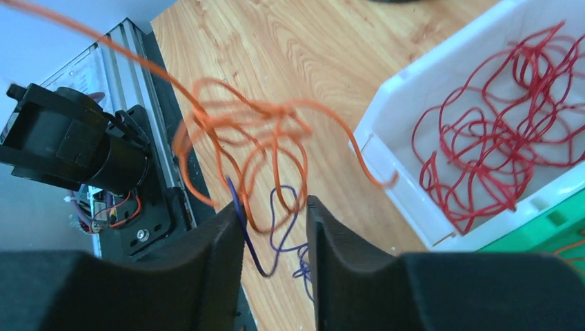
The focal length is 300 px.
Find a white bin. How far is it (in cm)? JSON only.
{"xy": [407, 103], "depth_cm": 23.0}
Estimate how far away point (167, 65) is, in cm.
43.6
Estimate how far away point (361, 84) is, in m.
0.308
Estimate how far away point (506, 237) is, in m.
0.161
